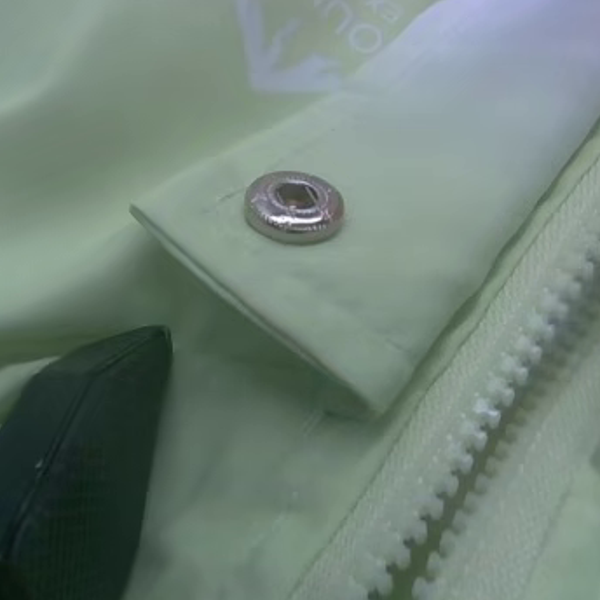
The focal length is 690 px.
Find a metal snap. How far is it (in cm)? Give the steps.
Position in the image: (295, 208)
Edge pixels: (245, 207), (342, 207)
Span in the image = 342 - 245 = 97 px
Actual span: about 1.3 cm
Distance from the camera = focal length * actual span / span in the image = 690 * 1.3 / 97 = 9.2 cm
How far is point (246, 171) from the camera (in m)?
0.095
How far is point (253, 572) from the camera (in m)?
0.078
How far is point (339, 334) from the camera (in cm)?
8.2
